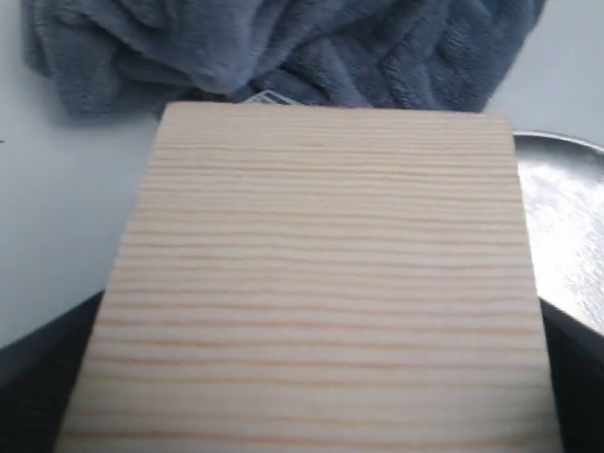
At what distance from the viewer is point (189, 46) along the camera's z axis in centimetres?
24.2

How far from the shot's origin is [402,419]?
65mm

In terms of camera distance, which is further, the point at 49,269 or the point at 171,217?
the point at 49,269

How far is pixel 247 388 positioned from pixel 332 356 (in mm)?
13

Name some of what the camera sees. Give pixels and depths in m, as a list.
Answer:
- cube [327,299]: 0.079 m
- plate [590,246]: 0.317 m

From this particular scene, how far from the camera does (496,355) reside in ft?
0.24

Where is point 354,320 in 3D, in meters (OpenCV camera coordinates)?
(0.008, 0.014, 0.077)

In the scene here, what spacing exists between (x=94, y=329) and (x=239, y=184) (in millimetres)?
34

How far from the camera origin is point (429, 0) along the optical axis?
0.30 meters

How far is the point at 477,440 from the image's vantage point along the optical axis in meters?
0.06

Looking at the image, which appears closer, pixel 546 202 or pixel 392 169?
pixel 392 169

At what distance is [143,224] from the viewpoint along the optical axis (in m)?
0.09

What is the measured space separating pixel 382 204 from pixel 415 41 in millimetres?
249

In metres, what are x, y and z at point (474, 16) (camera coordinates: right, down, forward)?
(0.111, -0.134, 0.320)

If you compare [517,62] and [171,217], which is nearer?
[171,217]

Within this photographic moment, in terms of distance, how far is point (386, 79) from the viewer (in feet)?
1.00

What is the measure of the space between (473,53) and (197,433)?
12.54 inches

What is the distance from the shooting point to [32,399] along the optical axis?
0.07 meters
